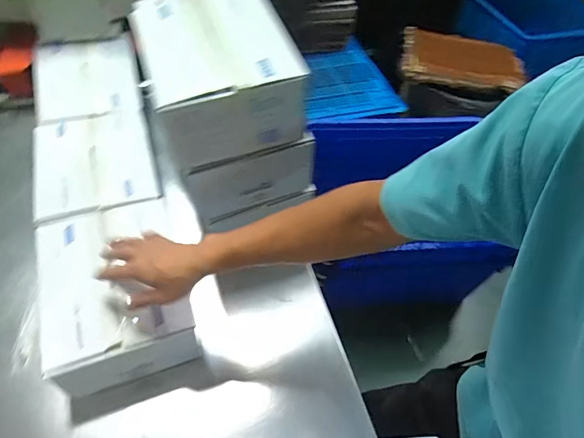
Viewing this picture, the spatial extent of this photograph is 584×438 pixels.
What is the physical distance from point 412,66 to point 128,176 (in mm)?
1120

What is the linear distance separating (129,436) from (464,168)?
0.556m

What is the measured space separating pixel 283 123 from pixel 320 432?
17.68 inches

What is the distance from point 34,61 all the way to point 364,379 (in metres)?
1.323

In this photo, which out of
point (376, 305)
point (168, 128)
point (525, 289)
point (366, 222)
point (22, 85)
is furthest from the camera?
point (376, 305)

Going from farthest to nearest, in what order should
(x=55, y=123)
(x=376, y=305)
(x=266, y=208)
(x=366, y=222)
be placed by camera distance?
(x=376, y=305)
(x=55, y=123)
(x=266, y=208)
(x=366, y=222)

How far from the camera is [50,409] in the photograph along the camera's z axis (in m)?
0.595

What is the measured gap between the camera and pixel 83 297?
565 mm

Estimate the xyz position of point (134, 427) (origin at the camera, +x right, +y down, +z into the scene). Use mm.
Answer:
(-223, 294, 566)

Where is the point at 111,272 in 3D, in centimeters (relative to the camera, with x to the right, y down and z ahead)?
(-23.1, 6.8, 51.4)

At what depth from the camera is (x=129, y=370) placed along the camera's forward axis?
0.573 m

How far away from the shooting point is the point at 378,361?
138.5 centimetres

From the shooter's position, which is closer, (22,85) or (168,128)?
(168,128)

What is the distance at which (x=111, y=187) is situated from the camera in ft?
2.255

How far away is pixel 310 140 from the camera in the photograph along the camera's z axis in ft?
2.045

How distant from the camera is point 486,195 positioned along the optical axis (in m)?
0.295

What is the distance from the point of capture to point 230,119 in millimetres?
525

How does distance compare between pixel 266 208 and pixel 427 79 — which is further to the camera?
pixel 427 79

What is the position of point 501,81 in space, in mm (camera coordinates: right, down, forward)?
(721, -472, 1381)

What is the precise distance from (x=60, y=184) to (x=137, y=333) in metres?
0.307

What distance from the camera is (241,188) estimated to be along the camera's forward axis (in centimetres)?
64.9

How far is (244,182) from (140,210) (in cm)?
23.0

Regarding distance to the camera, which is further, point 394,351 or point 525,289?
point 394,351
